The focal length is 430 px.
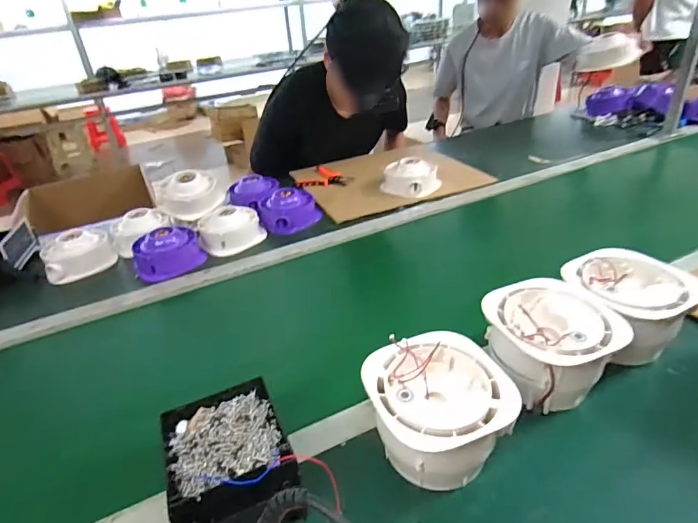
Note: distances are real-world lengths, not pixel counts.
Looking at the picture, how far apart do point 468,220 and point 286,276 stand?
1219mm

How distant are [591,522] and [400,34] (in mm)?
973

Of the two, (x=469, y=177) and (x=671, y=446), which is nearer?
(x=671, y=446)

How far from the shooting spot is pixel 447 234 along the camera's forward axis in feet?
4.506

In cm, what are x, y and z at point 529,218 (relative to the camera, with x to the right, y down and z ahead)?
(79.0, -18.9, 190.8)

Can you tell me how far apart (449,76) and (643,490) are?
1.718 m

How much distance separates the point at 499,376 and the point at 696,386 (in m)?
0.305

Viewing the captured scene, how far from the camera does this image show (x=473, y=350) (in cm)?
48.6

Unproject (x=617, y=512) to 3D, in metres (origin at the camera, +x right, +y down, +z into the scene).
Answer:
(0.283, 0.266, 0.474)

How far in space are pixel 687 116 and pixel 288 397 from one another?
62.49 inches

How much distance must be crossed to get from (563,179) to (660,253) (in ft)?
1.704

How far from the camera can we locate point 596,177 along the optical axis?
5.730ft

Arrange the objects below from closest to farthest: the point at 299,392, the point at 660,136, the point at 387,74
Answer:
the point at 387,74 < the point at 299,392 < the point at 660,136

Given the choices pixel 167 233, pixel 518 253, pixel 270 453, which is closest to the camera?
pixel 270 453

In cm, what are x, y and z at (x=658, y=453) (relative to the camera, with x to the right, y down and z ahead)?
(36.0, 22.4, 52.2)

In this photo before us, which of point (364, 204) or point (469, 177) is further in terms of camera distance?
point (469, 177)

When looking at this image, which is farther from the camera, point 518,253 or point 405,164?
point 518,253

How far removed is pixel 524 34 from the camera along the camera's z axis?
1650 millimetres

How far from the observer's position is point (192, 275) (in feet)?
2.861

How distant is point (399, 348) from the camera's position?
49.1cm

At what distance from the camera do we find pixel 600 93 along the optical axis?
1.612m

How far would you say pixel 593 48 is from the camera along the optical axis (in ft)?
4.046

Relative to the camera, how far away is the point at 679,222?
1816 millimetres
